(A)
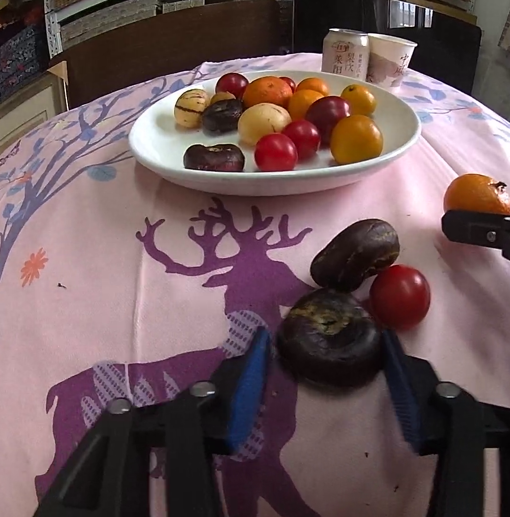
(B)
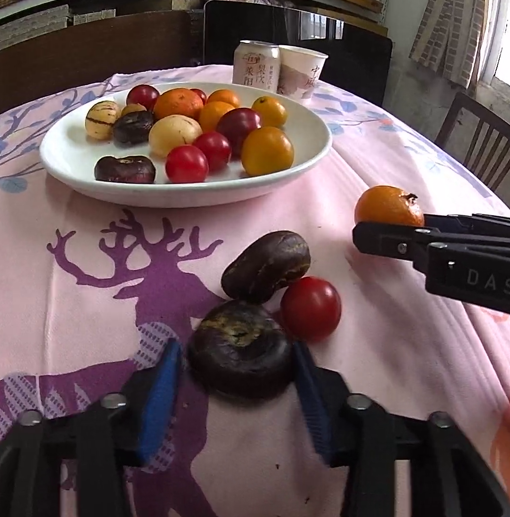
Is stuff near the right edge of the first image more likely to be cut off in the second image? No.
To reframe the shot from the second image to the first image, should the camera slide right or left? Left.
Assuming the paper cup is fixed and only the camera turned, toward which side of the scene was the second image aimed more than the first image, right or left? Right.
